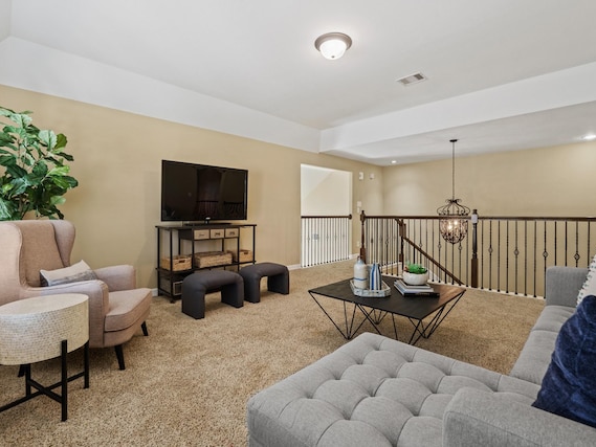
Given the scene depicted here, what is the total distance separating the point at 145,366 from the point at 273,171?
3.87 metres

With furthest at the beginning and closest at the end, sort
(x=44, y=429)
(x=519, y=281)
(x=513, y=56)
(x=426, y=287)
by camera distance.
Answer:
(x=519, y=281)
(x=513, y=56)
(x=426, y=287)
(x=44, y=429)

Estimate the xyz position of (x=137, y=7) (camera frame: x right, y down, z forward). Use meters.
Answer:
(-1.31, -1.77, 2.57)

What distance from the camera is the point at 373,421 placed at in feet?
3.43

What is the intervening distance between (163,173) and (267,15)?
217 centimetres

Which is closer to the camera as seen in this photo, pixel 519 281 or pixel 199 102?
pixel 199 102

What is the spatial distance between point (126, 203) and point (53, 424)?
8.85 ft

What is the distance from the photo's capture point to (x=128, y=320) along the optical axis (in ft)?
7.16

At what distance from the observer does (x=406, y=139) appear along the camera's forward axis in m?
5.22

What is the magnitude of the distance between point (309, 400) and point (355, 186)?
6438 millimetres

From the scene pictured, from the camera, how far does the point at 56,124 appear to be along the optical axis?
337 cm

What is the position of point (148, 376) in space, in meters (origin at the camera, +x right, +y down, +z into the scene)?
(-1.00, 1.02, 2.10)

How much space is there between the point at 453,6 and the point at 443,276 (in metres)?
5.98

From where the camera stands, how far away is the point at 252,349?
251cm

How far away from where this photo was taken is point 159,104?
4062 mm

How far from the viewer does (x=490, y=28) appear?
2806 millimetres

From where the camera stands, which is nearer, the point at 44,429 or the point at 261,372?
the point at 44,429

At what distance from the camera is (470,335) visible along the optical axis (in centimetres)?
272

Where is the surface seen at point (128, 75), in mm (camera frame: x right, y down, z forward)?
(-2037, -1773, 3771)

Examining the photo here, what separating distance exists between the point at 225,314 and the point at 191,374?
4.03 feet

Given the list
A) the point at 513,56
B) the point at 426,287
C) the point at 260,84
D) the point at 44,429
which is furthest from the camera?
the point at 260,84

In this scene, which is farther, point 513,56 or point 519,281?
point 519,281

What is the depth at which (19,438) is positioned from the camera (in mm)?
1528
